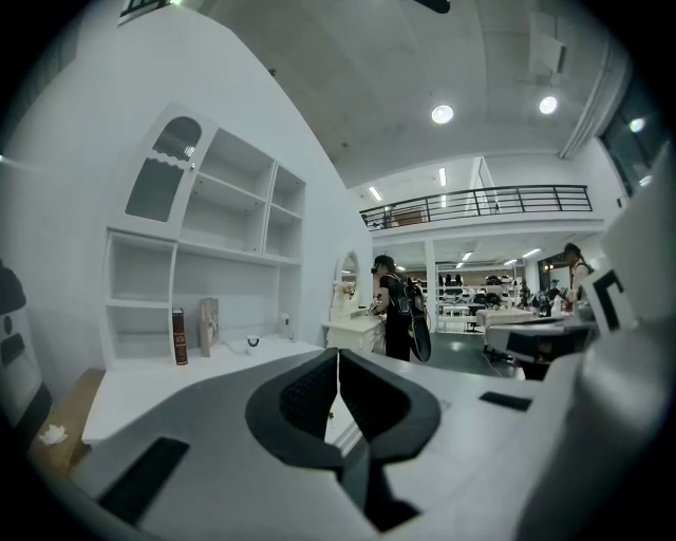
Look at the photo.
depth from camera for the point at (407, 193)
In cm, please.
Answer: 536.0 cm.
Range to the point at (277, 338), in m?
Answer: Its depth is about 0.997 m.
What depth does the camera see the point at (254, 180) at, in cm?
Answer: Maybe 100.5 cm.
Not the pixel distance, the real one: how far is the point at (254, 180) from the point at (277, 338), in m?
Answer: roughly 1.147 m
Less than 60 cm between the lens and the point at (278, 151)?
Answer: no
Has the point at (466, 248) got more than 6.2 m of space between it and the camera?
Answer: no
